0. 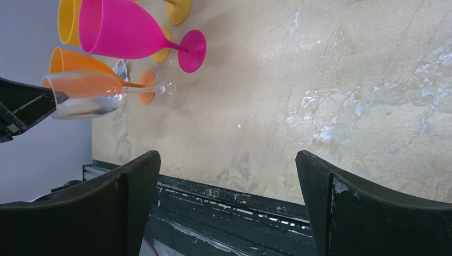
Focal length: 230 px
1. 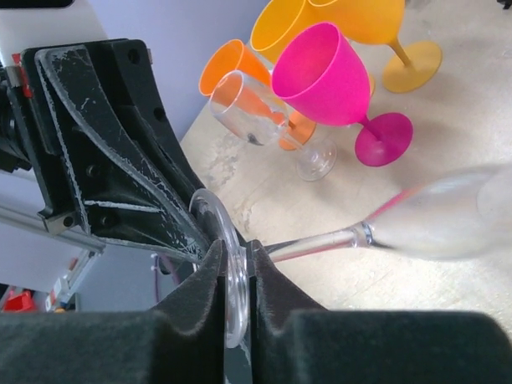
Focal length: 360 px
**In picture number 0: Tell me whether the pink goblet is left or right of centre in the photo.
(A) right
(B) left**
B

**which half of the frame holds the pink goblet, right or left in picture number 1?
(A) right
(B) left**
A

